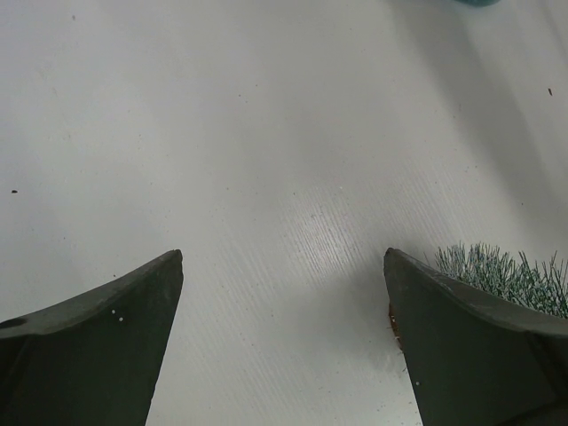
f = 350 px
Operator: Depth of the spot at (x=398, y=292) from the viewer? No need to be exact. Spell it out.
Robot: One hundred thirty-two millimetres
Operator: Can you measure the spot at (x=74, y=260) to the spot at (x=207, y=285)? No need to be exact. Spell it out.
Robot: One hundred six millimetres
Operator: How far from the camera would you say the spot at (x=74, y=260) is? No need to be exact. Spell it out.
Robot: Two hundred seventy-four millimetres
Operator: Need depth of the spot at (x=187, y=389) from the camera. No need to be exact. Spell it out.
Robot: Two hundred eighty-seven millimetres
Operator: Find how much deeper the spot at (x=315, y=74) is than the spot at (x=123, y=150) in this image. No need to be exact. Spell it out.
Robot: Sixty-two millimetres
Operator: Estimate the distance between the camera and the spot at (x=71, y=226). No need to be exact. Spell it out.
Robot: Two hundred seventy-six millimetres
Operator: Is distance camera to the spot at (x=207, y=285) smaller than 170 millimetres? Return a boolean.
Robot: False
